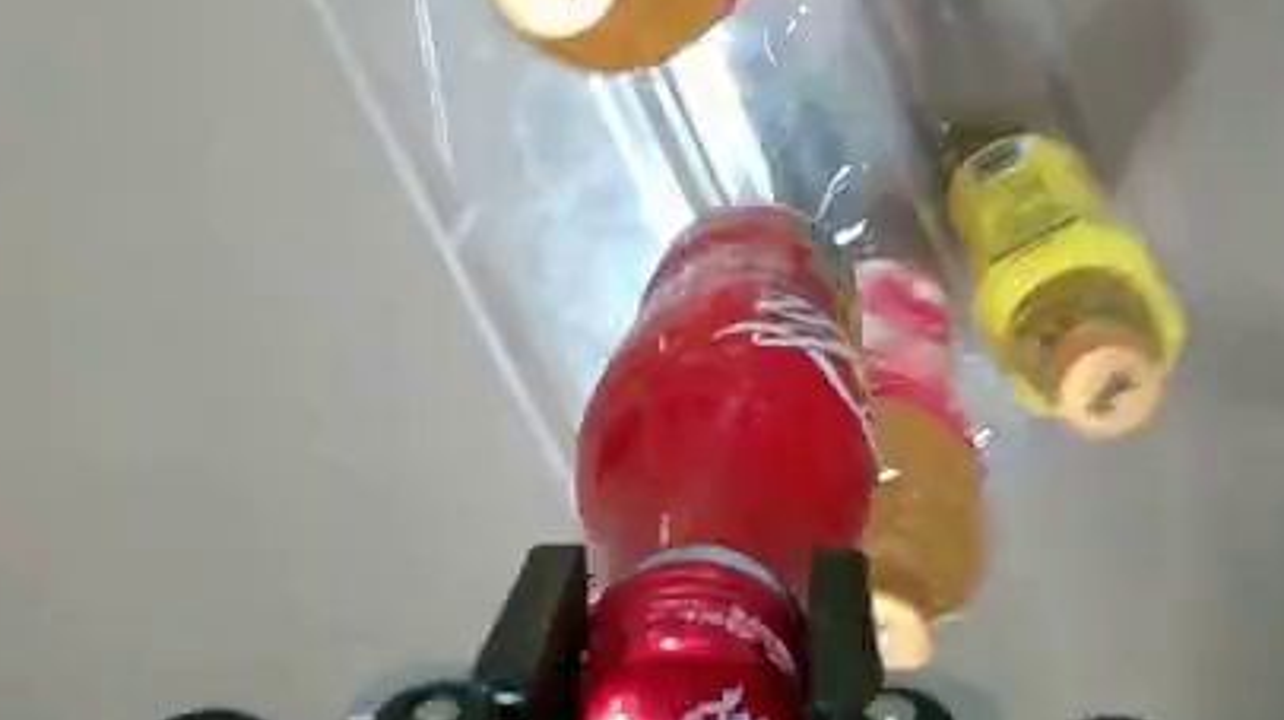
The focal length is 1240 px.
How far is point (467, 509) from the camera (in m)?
0.649
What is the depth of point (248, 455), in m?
0.653
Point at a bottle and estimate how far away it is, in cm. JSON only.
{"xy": [730, 464], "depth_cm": 17.2}
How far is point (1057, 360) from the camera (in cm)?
37.2
